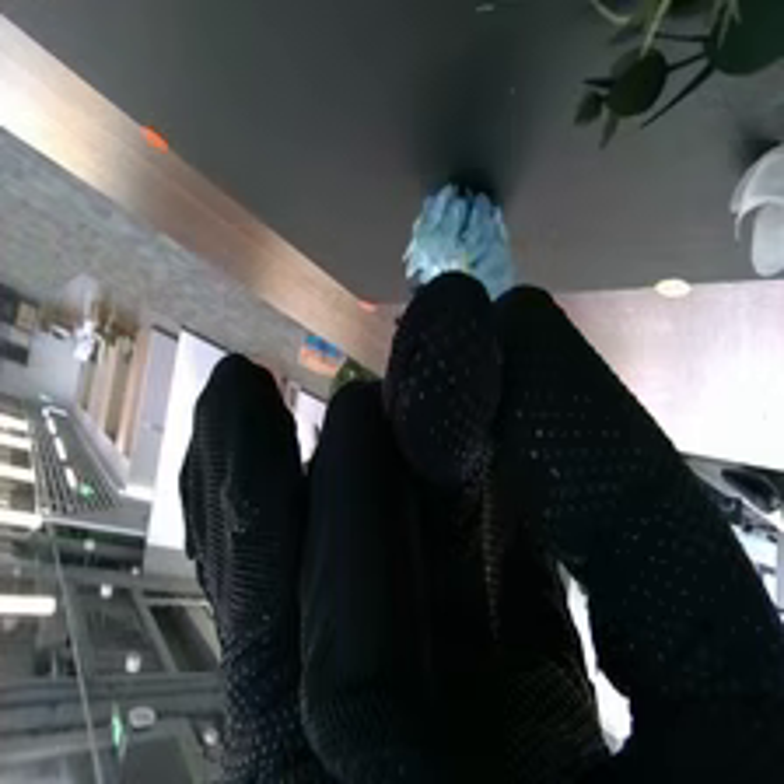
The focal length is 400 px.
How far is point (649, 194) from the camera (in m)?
0.14
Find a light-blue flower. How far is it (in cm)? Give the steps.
Location: (460, 239)
Edge pixels: (410, 231), (507, 244)
Size in pixels = sqrt((507 - 410)**2 + (244 - 231)**2) = 98 px
Actual size ~ 4.1 cm
Distance from the camera = focal length * actual size / size in pixels = 400 * 4.1 / 98 = 16.7 cm
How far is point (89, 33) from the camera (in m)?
0.16
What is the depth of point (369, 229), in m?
0.22
